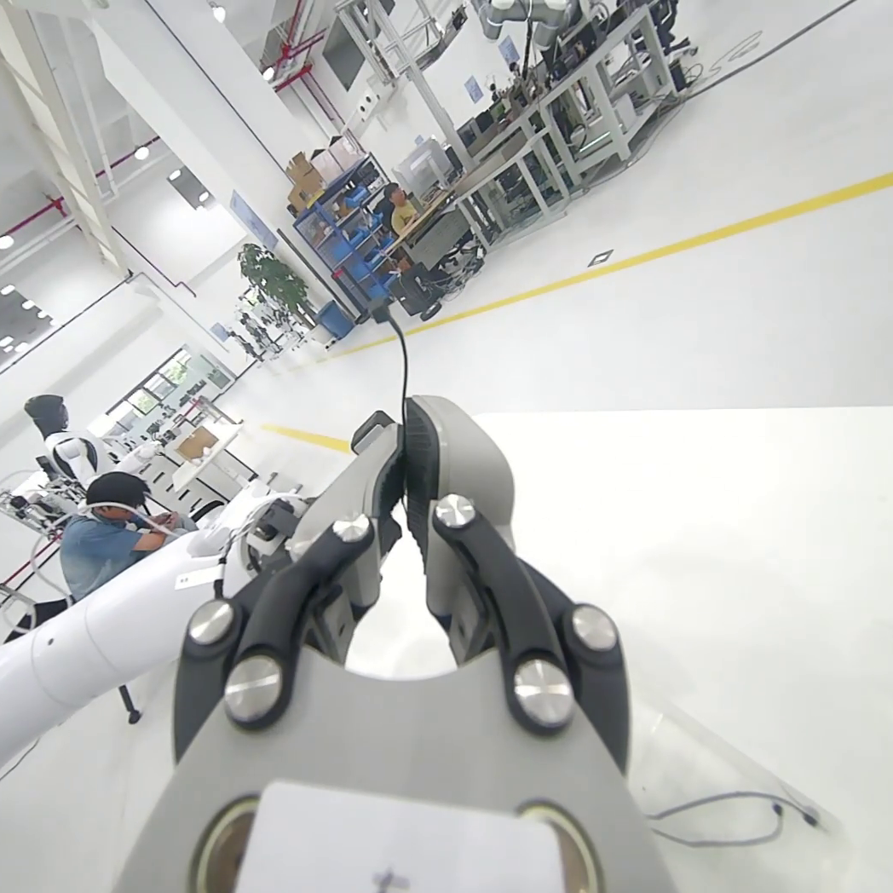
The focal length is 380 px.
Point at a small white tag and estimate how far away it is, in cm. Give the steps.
Location: (319, 842)
Edges: (250, 840), (556, 840)
Apparent size = 556 - 250 = 306 px
True size ≈ 3.5 cm
Depth = focal length * true size / apparent size = 380 * 3.5 / 306 = 4.3 cm
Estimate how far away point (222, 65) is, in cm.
451.8
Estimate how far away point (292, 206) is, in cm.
501.8
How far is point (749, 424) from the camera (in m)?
0.37
